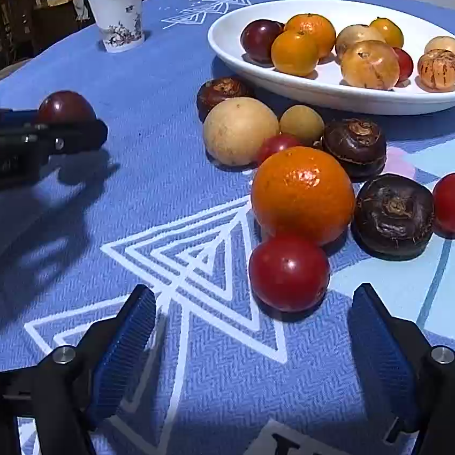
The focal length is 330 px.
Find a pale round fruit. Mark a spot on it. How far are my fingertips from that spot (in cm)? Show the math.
Where the fingertips would meet: pixel (258, 294), depth ≈ 12.9 cm
Pale round fruit: pixel (236, 127), depth ≈ 17.9 cm
Ahead = object depth - fingertip depth = 17.9 - 12.9 = 5.0 cm
Right of the fingertips ≈ -1.1 cm
Down from the fingertips ≈ -7.9 cm
Straight-line distance = √(ahead² + right² + down²) = √(5.0² + (-1.1)² + (-7.9)²) = 9.4 cm
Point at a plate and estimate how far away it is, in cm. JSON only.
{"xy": [326, 88], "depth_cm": 18.4}
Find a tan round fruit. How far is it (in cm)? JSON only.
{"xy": [370, 64], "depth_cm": 20.2}
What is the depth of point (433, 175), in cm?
18.4
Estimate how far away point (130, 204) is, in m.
0.179
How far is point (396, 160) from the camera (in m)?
0.193
